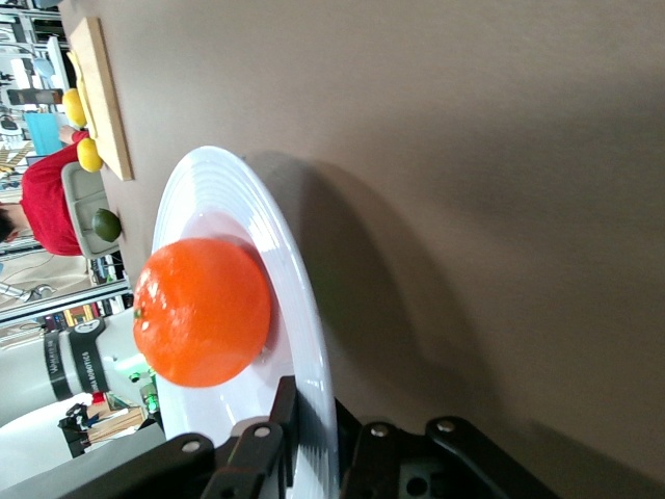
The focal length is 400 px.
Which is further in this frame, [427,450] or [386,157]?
[386,157]

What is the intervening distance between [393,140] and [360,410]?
135mm

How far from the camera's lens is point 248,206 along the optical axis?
16.1 centimetres

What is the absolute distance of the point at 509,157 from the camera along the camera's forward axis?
10.7 cm

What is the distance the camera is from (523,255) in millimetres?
111

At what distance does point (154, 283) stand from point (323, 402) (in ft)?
0.35

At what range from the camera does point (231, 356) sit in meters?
0.19

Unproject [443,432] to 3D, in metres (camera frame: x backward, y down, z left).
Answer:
(-0.107, 0.049, -0.029)

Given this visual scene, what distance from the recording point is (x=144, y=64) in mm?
412

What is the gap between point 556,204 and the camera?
100 mm

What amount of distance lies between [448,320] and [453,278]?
0.02 metres

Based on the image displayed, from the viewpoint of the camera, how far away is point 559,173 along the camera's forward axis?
97mm

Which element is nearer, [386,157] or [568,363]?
[568,363]

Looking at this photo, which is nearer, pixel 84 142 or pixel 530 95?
pixel 530 95

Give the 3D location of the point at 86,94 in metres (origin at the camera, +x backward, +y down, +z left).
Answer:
(-0.795, -0.314, 0.496)

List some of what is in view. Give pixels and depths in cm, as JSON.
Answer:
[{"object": "glossy orange", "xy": [203, 312], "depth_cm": 18.2}]

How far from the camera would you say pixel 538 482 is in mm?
91
